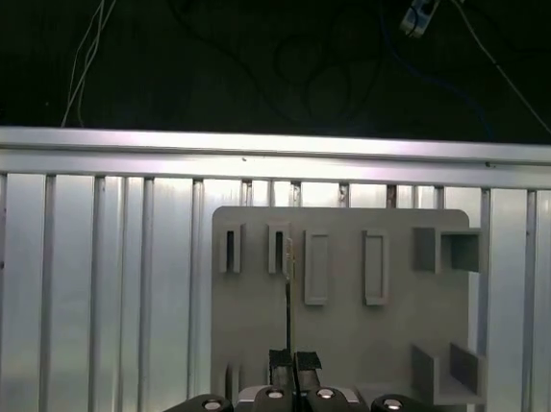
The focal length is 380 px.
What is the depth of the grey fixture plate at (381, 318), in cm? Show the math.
Real size ≈ 20.6 cm
Edges: (212, 303), (467, 307)
Size in pixels = √((467 - 212)² + (307 - 303)²) = 255 px
Distance from the camera = focal length · real size / size in pixels = 380 · 20.6 / 255 = 30.7 cm
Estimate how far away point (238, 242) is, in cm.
28.0
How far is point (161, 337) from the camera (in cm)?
30.8
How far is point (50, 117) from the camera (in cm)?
111.9
